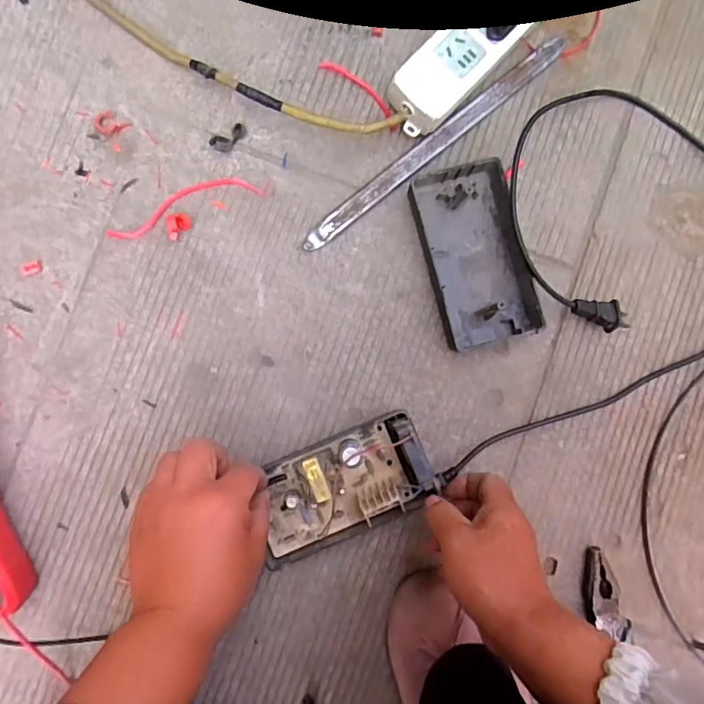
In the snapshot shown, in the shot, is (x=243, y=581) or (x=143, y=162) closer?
(x=243, y=581)

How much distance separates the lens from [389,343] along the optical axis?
0.466m

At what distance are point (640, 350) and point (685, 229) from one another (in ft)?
0.389

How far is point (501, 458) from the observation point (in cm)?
46.9

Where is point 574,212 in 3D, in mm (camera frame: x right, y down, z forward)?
(198, -124, 478)

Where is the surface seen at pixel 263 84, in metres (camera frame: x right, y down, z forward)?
(-0.078, -0.234, 0.468)

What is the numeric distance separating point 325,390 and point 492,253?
0.622 feet

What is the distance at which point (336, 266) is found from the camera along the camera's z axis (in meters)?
0.465

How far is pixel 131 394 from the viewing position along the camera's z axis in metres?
0.451

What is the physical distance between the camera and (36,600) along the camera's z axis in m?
0.437

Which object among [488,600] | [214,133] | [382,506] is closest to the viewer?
[488,600]

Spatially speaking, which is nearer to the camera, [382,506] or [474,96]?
[382,506]

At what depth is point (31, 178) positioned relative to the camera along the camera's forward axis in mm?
450

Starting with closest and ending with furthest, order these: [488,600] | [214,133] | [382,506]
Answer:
[488,600] → [382,506] → [214,133]

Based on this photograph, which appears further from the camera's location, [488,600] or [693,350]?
[693,350]

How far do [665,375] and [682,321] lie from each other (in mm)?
51

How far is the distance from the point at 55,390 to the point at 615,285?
49.2 centimetres

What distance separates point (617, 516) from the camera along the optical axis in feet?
1.545

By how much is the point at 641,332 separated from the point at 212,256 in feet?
1.261

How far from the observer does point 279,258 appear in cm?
46.1

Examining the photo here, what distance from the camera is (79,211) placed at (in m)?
0.453

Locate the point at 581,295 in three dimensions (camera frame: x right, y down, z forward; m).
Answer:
(0.205, -0.050, 0.477)

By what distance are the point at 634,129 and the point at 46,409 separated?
22.31 inches
